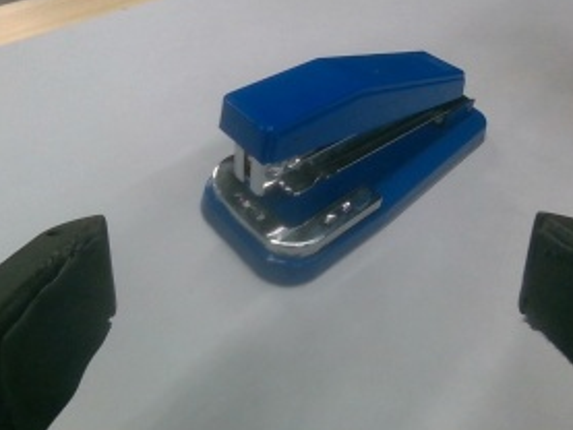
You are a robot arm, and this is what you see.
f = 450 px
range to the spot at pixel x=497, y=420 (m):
0.133
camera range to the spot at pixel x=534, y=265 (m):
0.090
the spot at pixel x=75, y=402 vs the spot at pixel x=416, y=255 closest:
spot at pixel x=75, y=402
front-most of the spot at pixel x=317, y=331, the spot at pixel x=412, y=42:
spot at pixel x=317, y=331
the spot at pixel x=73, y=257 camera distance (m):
0.076
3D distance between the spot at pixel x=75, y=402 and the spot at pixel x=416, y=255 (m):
0.123
